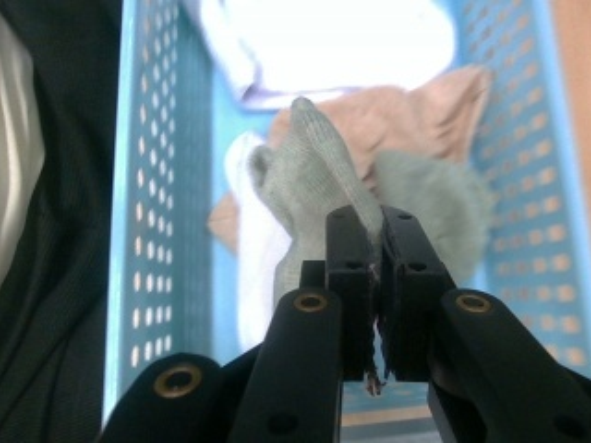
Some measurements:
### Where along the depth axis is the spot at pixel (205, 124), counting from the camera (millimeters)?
259 mm from the camera.

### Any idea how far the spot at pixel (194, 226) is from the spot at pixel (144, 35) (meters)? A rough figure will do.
My estimate is 0.10 m.

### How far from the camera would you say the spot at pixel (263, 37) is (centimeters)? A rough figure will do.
That's 26 cm.

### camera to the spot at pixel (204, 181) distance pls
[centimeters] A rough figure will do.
Roughly 25 cm.

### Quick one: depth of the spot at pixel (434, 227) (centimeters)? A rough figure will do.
Roughly 23 cm.

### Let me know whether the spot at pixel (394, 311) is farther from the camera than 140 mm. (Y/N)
N

